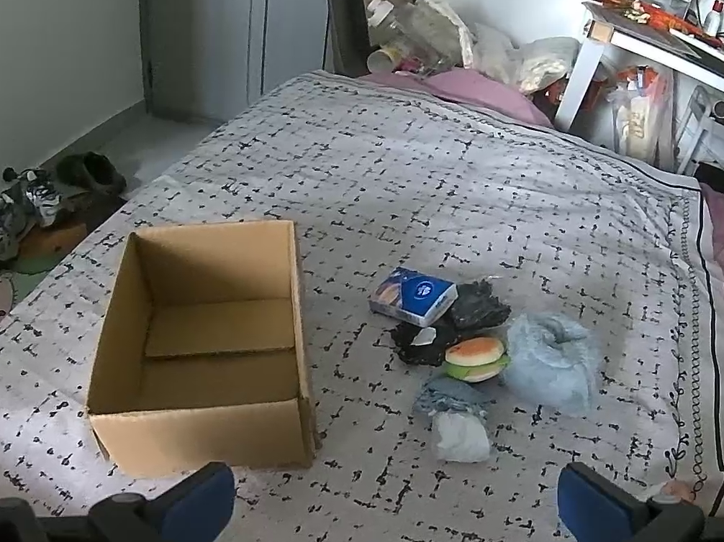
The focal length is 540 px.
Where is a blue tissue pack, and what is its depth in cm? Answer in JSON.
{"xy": [413, 297], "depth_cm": 48.9}
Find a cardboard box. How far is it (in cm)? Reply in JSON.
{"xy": [201, 356], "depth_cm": 45.1}
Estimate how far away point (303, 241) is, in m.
0.579
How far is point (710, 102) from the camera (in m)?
0.994
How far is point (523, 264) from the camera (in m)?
0.583
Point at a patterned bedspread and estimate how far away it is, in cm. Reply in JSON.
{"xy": [386, 177], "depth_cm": 68.5}
